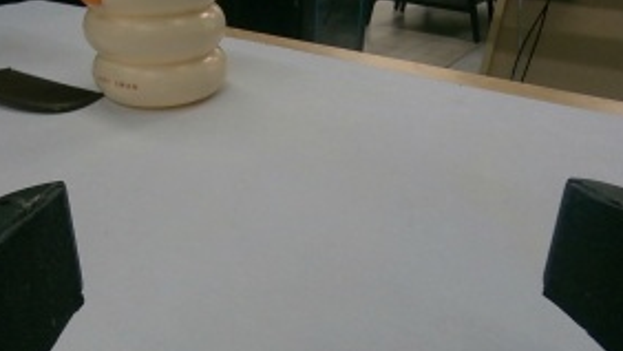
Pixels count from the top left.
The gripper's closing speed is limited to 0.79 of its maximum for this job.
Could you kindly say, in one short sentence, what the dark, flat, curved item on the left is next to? It is next to the cream-coloured ringed object.
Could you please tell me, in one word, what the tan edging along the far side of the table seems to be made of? Wood
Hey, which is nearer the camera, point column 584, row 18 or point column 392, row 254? point column 392, row 254
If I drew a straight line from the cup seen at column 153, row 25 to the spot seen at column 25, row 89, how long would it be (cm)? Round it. 13cm
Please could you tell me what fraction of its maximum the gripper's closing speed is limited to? 0.79 of its maximum
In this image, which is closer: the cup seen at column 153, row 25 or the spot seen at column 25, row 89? the cup
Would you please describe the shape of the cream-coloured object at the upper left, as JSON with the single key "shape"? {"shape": "rounded, like stacked rings"}
